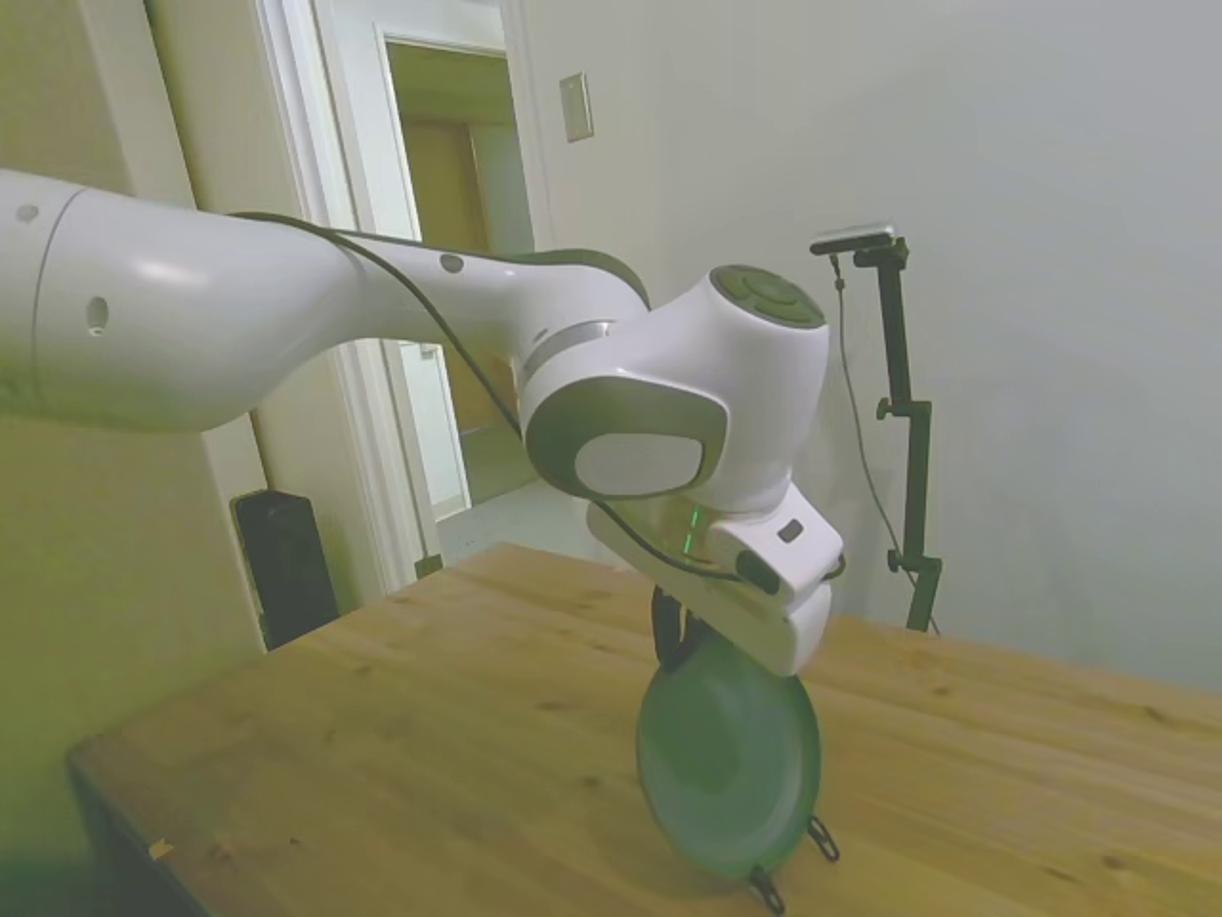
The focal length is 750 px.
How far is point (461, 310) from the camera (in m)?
0.467
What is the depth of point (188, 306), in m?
0.322
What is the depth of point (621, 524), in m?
0.572
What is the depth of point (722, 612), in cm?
53.2
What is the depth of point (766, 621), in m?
0.505
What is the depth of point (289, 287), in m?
0.366
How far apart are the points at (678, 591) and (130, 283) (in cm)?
39.0
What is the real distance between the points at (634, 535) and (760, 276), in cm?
22.6
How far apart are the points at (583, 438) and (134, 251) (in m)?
0.215
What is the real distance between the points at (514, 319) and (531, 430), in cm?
10.2
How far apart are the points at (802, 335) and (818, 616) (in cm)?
19.4
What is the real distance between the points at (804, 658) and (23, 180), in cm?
49.2
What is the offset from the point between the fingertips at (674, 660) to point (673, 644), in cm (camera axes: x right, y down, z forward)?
-0.3, -1.6, -1.1
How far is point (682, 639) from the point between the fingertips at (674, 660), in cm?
4.9
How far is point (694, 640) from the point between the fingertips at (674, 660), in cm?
5.8
